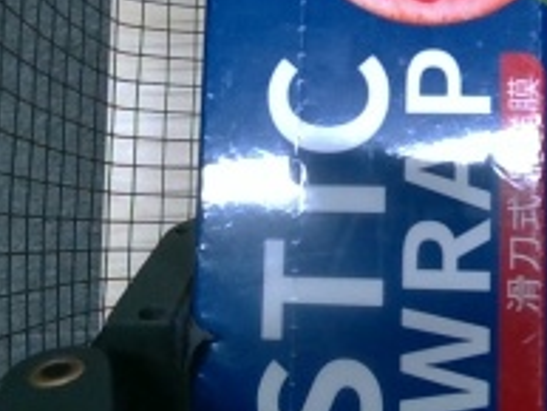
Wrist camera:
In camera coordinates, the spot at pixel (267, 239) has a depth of 7.6 centimeters.
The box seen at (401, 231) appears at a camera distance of 7.4 centimeters.
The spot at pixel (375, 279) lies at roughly 7.4 centimeters from the camera.
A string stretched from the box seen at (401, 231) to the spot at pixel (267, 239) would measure 1.6 centimeters.
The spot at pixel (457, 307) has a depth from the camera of 7.3 centimeters.
